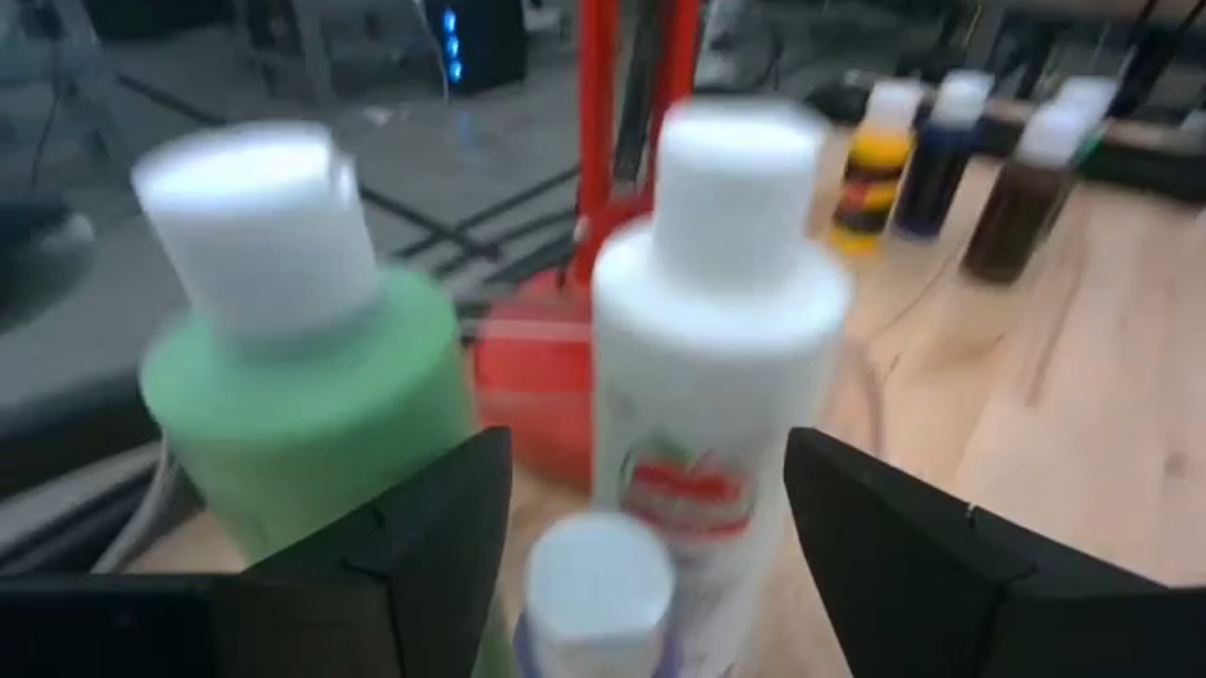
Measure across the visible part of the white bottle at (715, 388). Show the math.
True span ≈ 4.6 cm
Edges: (594, 388), (828, 388)
Apparent span = 828 − 594 = 234 px
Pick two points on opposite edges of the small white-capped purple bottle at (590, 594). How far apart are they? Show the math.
True span ≈ 2.5 cm
Edges: (524, 594), (673, 594)
Apparent span = 673 − 524 = 149 px
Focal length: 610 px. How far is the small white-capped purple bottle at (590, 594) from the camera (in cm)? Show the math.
Depth = focal length × true span ÷ apparent span = 610 × 2.5 ÷ 149 = 10.2 cm
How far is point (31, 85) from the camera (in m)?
2.279
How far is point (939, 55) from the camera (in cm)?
211.1
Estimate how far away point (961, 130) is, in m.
0.374
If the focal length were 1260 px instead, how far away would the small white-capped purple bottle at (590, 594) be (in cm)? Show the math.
Depth = focal length × true span ÷ apparent span = 1260 × 2.5 ÷ 149 = 21.1 cm
